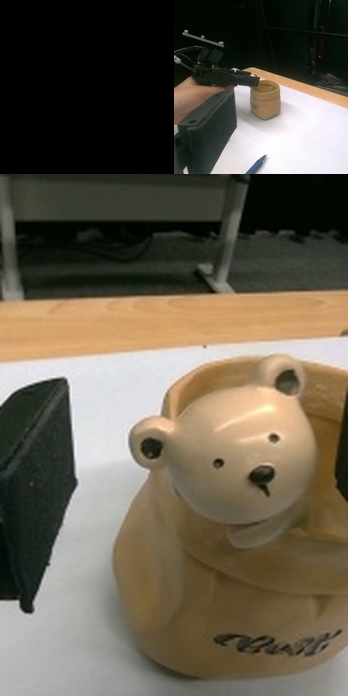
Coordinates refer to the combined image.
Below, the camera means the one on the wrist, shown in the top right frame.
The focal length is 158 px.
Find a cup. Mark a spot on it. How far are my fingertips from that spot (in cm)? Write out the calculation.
Where the fingertips would meet: at (296, 96), depth ≈ 11.2 cm
Cup: at (265, 99), depth ≈ 36.5 cm
Forward = object depth − fingertip depth = 36.5 − 11.2 = 25.3 cm
Right of the fingertips ≈ -5.0 cm
Down from the fingertips ≈ 2.3 cm
Total distance = √(forward² + right² + down²) = √(25.3² + (-5.0)² + 2.3²) = 25.9 cm
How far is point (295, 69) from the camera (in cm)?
165.4
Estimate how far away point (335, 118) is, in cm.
39.7
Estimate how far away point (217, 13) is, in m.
1.142
